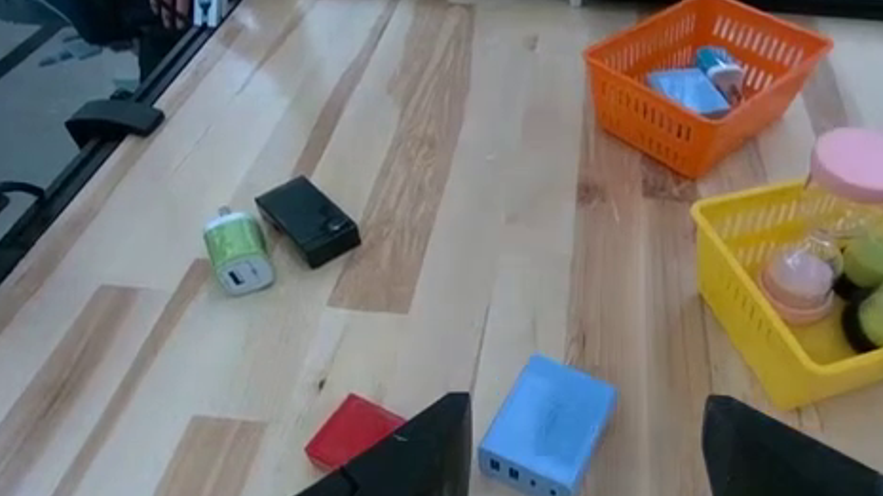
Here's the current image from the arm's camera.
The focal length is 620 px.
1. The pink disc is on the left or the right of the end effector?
Right.
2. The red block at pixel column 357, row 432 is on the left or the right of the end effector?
Left.
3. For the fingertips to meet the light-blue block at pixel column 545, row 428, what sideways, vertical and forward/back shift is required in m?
Left: 0.004 meters, down: 0.085 meters, forward: 0.139 meters.
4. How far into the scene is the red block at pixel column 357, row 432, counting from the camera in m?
0.276 meters.
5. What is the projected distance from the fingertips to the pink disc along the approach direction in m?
0.186 meters.
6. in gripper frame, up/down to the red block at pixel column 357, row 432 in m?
Down: 0.090 meters.
